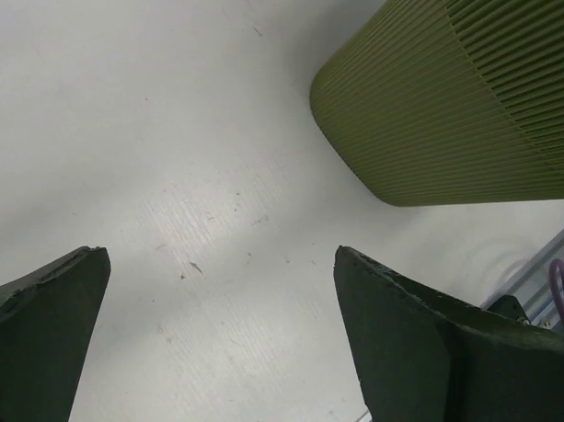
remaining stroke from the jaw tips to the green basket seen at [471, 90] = 15.9 cm.
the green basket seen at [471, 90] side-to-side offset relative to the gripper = Right by 16.9 cm.
